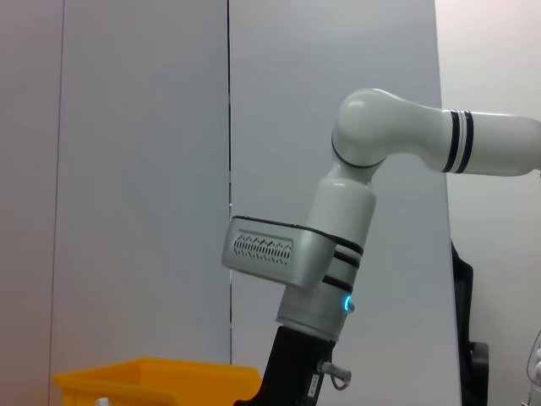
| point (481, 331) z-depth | 2357 millimetres |
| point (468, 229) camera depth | 2438 millimetres |
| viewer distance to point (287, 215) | 964 millimetres |
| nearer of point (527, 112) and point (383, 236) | Point (383, 236) |
